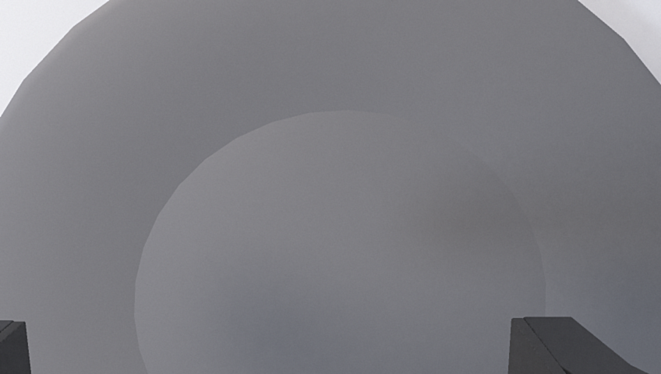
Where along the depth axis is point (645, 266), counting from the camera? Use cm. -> Around 19.4 centimeters
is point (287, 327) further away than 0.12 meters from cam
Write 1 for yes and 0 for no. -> 1
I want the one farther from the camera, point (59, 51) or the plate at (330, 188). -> The plate at (330, 188)
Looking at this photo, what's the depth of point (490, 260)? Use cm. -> Around 20.1 centimeters
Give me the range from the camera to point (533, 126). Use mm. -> Around 185 millimeters
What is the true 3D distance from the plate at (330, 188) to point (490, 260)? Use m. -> Around 0.059 meters
